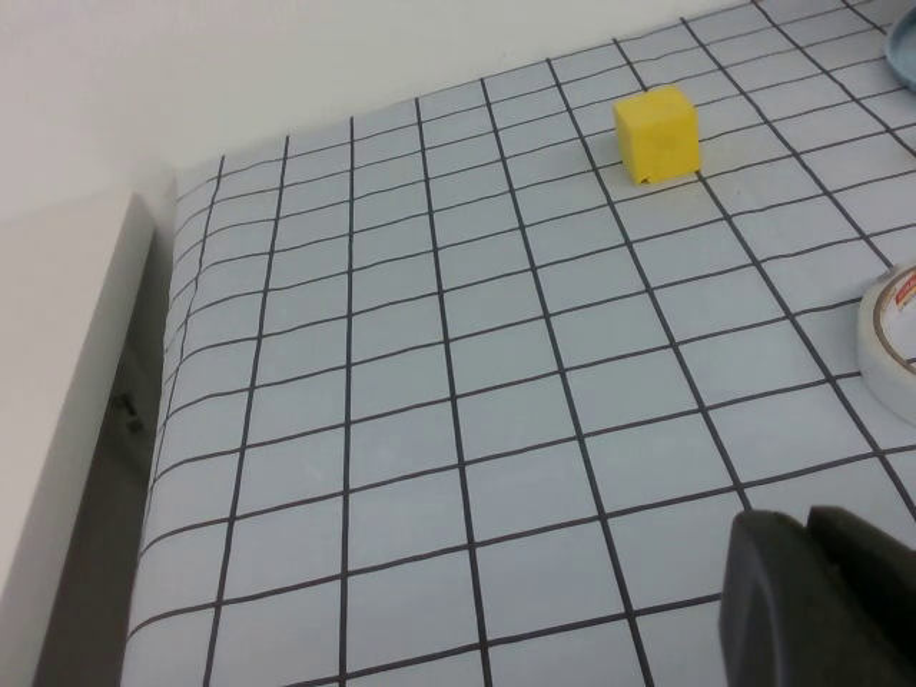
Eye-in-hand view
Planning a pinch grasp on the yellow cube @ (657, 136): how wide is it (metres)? 0.041 m
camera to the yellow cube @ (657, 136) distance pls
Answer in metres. 0.448 m
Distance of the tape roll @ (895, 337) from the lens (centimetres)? 33.9 cm
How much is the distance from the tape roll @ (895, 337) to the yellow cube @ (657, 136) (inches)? 6.5 in
